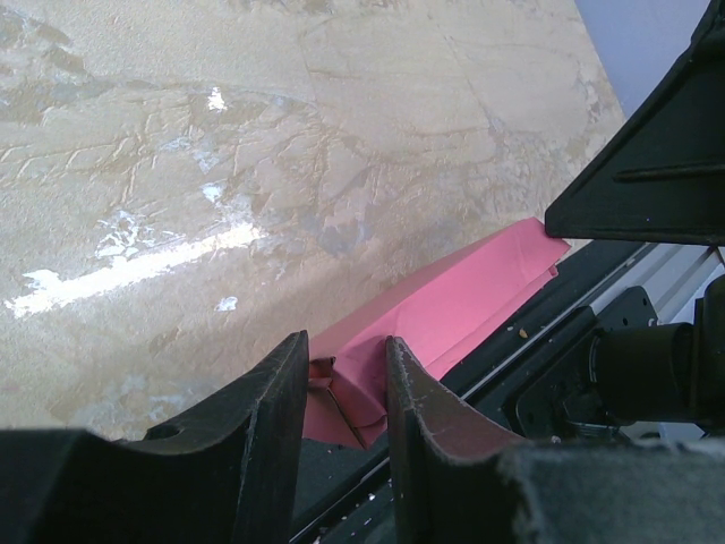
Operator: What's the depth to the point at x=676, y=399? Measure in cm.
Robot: 25.3cm
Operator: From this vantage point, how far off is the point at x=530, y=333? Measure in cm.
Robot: 32.7cm
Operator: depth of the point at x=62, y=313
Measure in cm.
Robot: 16.7cm
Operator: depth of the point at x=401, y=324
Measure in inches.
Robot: 5.9in
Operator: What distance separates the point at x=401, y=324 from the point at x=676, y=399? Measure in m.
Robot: 0.203m
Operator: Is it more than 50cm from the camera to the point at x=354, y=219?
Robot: no
